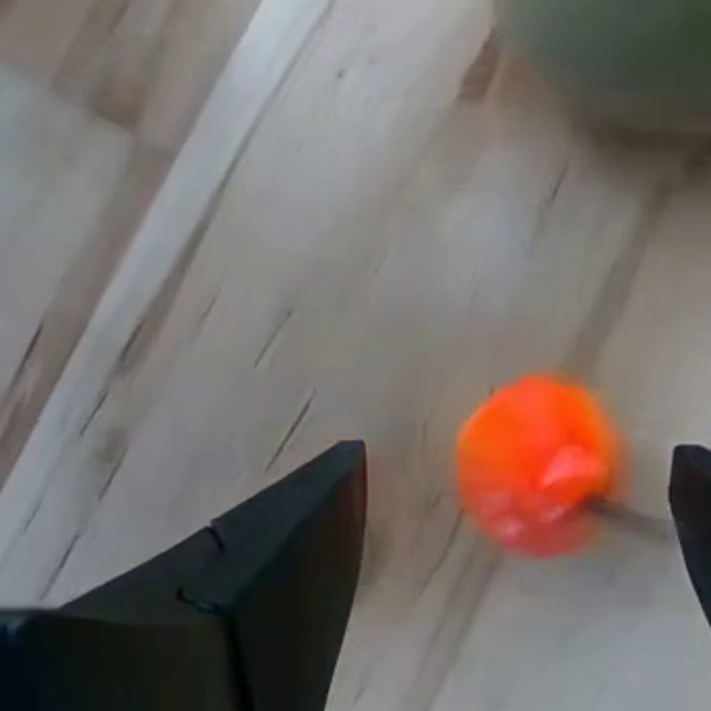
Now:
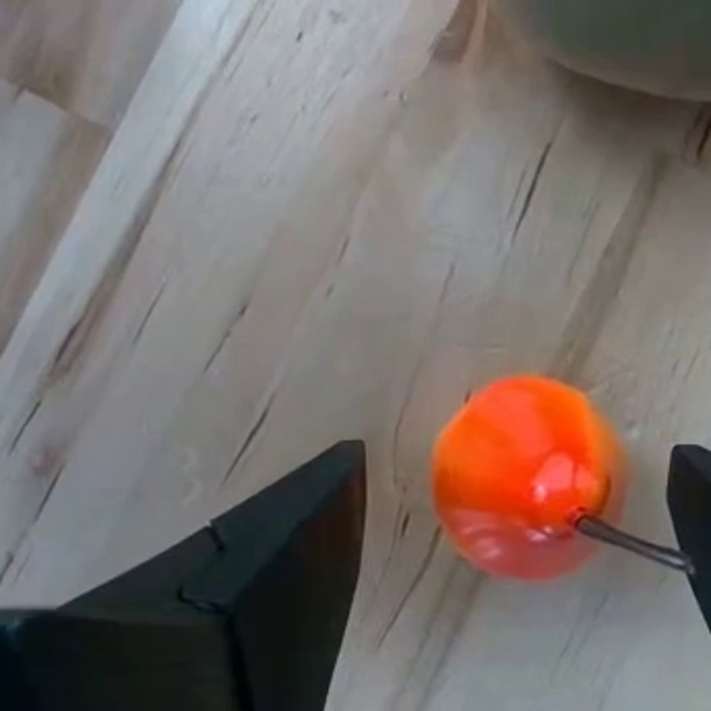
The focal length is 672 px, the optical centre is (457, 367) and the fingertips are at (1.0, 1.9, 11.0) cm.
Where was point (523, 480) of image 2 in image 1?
[538, 468]
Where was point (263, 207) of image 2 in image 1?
[308, 224]
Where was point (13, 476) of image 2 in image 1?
[81, 461]
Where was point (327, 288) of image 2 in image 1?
[364, 296]
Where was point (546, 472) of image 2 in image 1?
[559, 461]
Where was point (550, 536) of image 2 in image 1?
[562, 517]
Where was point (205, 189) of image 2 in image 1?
[256, 207]
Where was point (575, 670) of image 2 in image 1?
[586, 640]
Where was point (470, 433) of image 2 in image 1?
[491, 426]
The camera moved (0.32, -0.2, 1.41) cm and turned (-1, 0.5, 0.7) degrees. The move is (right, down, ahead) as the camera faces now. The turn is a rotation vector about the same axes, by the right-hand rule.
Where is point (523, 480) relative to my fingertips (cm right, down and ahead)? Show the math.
In image 1: (538, 468)
Lens distortion: small
With the camera's turn undone = (538, 468) rotated by (1, -0.5, -0.7) degrees = (533, 455)
Disparity in y = 455 - 480 = -25 px
Pixels from centre = 455 - 367 = 88 px
Depth = (focal length × move down - pixels from centre × move ahead) / disparity = (672 × (-0.2) - 88 × 1.41) / (-25) = (-134.4 - 124.08) / (-25) = -258.48 / (-25) = 10.3 cm
Right of the camera = (x - centre x) × depth / focal length = (523 - 457) × 10.3 / 672 = 1.0 cm
Down from the camera = (y - centre y) × depth / focal length = (480 - 367) × 10.3 / 672 = 1.7 cm
Offset = (right, down, depth) - fingertips = (1.0, 1.7, 10.3) - (1.0, 1.9, 11.0) = (0.0, -0.2, -0.7) cm
Between the fingers? yes
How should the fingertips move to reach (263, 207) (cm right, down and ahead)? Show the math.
In image 1: (308, 224)
Lens distortion: small
With the camera's turn undone = (308, 224) rotated by (1, -0.5, -0.7) degrees = (299, 213)
Disparity in x = 299 - 263 = 36 px
Pixels from centre = 299 - 457 = -158 px
Depth = (focal length × move right - pixels from centre × move ahead) / disparity = (672 × 0.32 - (-158) × 1.41) / 36 = (215.04 - (-222.78)) / 36 = 437.82 / 36 = 12.2 cm
Right of the camera = (x - centre x) × depth / focal length = (263 - 457) × 12.2 / 672 = -3.5 cm
Down from the camera = (y - centre y) × depth / focal length = (207 - 367) × 12.2 / 672 = -2.9 cm
Offset = (right, down, depth) - fingertips = (-3.5, -2.9, 12.2) - (1.0, 1.9, 11.0) = (-4.5, -4.8, 1.2) cm
Between the fingers? no
